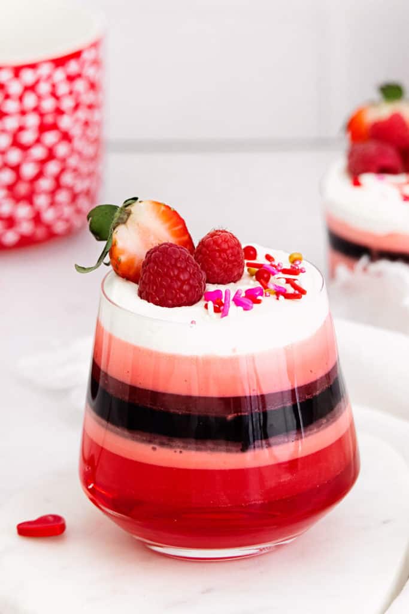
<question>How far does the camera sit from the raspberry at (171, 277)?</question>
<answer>Around 0.470 metres.</answer>
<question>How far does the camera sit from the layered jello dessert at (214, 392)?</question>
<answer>Around 0.468 metres.</answer>
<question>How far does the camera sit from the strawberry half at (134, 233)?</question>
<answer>Around 0.497 metres.</answer>
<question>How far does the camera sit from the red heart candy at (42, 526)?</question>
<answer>Around 0.514 metres.</answer>
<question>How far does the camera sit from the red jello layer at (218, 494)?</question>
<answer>Around 0.473 metres.</answer>
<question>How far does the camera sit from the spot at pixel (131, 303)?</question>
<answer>Around 0.483 metres.</answer>
